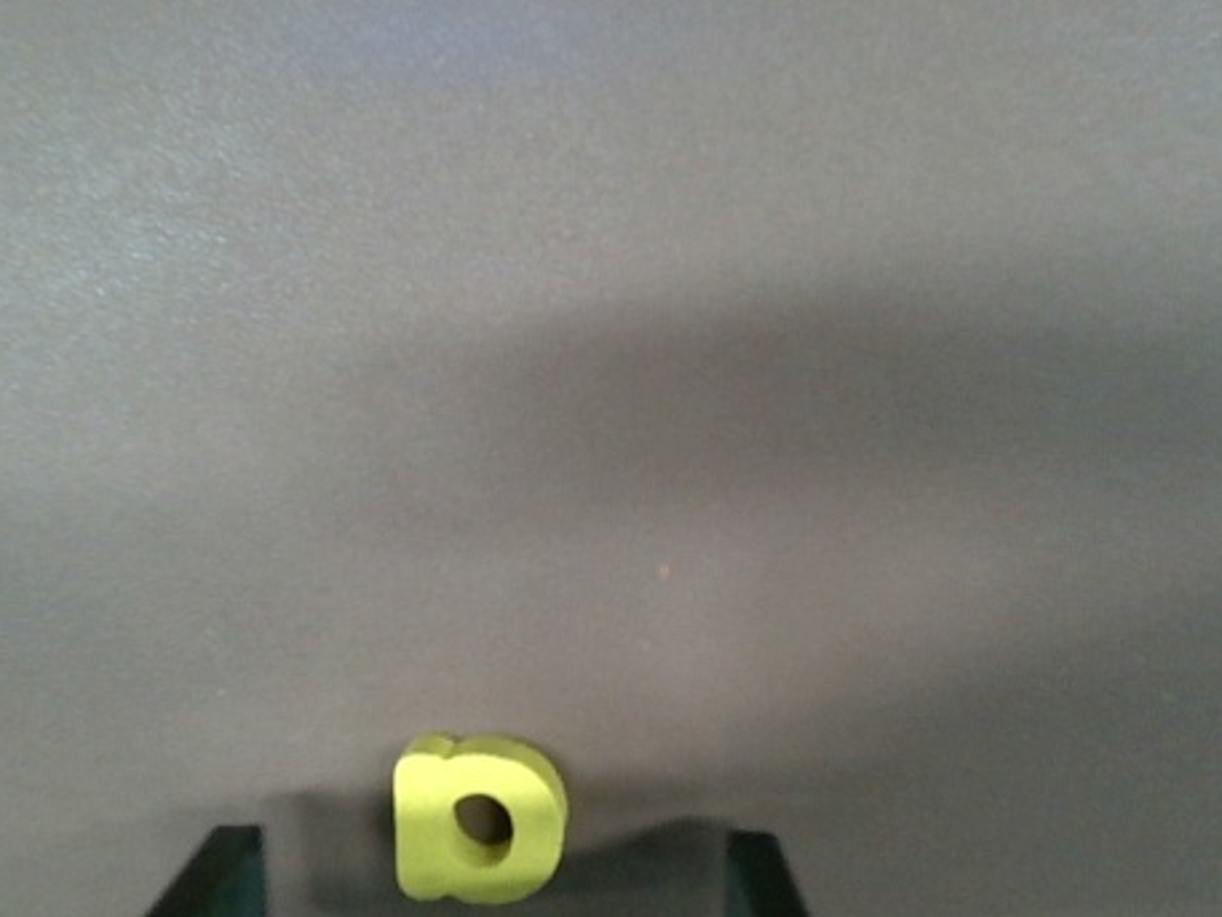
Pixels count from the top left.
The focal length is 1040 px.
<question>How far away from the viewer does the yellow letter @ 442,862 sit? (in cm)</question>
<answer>15.4 centimetres from the camera.</answer>
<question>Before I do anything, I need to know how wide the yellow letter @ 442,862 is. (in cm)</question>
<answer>I'd put it at 2.5 centimetres.</answer>
